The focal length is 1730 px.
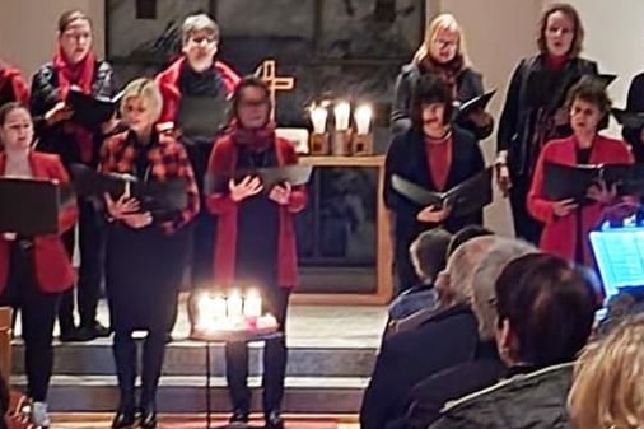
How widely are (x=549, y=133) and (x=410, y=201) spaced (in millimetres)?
714

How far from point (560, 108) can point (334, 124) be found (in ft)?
7.63

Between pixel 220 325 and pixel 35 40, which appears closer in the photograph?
pixel 220 325

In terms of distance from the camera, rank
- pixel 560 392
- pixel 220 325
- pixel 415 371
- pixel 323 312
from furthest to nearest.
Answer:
pixel 323 312 > pixel 220 325 > pixel 415 371 > pixel 560 392

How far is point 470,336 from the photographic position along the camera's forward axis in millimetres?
4119

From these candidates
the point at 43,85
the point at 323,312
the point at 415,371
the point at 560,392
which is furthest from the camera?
the point at 323,312

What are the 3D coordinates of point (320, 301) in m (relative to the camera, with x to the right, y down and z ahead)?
(-0.01, 0.47, 9.38)

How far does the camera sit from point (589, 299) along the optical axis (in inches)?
124

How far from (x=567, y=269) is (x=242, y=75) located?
7.12 metres

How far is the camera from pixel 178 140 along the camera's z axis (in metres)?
6.94

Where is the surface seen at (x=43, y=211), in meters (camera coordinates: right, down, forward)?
(-0.92, -0.01, 5.72)

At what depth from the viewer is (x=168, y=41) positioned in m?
10.2

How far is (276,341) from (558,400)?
13.0 ft

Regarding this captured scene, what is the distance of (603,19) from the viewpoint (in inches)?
333

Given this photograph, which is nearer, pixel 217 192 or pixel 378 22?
pixel 217 192

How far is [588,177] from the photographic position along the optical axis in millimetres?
6463

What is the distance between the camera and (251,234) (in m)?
6.85

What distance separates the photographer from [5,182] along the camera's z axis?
5.74 m

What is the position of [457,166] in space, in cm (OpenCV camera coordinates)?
(56, -20, 710)

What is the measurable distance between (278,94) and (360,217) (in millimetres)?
866

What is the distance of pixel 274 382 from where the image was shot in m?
6.96

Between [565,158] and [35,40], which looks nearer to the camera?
[565,158]

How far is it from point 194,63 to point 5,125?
1.37 meters
